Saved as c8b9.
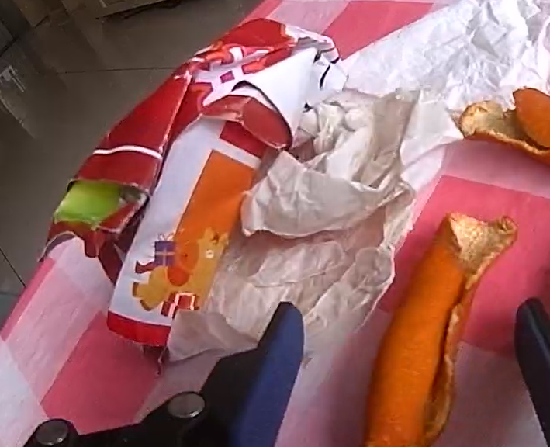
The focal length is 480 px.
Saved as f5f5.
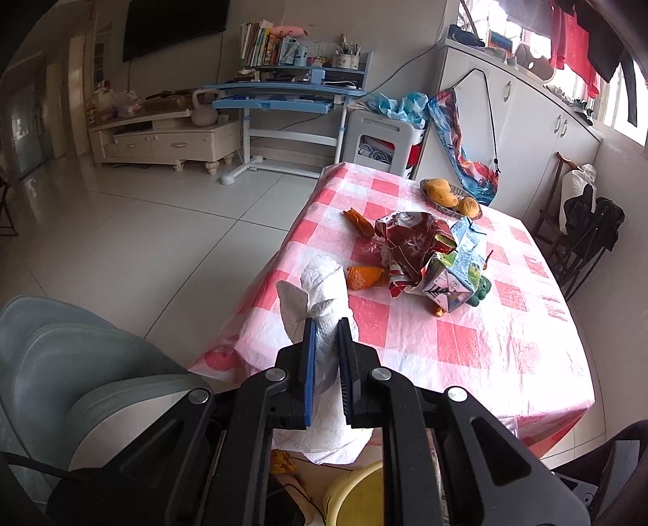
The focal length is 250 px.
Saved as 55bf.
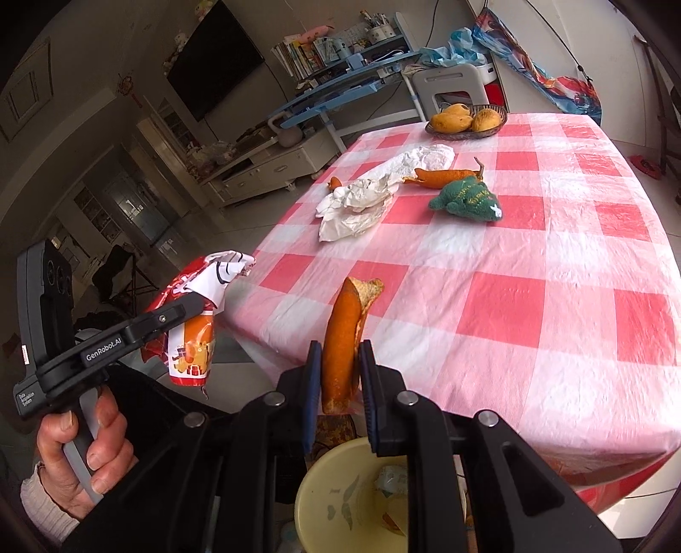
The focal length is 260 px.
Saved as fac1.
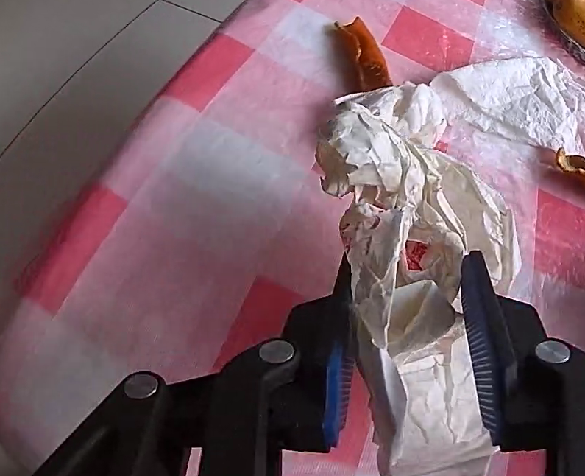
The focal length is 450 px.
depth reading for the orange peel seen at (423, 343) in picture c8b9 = 4.2 inches
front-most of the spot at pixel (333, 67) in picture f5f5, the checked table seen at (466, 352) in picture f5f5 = The checked table seen at (466, 352) in picture f5f5
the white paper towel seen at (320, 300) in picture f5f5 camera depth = 4.9 inches
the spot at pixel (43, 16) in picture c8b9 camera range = 143.3 inches
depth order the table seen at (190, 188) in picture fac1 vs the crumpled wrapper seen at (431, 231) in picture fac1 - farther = The table
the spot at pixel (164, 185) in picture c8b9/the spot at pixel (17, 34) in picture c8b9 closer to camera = The spot at pixel (164, 185) in picture c8b9
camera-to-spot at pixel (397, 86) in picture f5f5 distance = 43.2 inches
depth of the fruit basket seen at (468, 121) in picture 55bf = 12.1 inches
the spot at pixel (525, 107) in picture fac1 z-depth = 9.0 inches
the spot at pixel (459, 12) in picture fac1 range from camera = 11.0 inches
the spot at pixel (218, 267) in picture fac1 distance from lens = 6.5 inches
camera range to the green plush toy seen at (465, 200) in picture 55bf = 7.7 inches
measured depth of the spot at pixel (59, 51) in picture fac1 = 29.2 inches
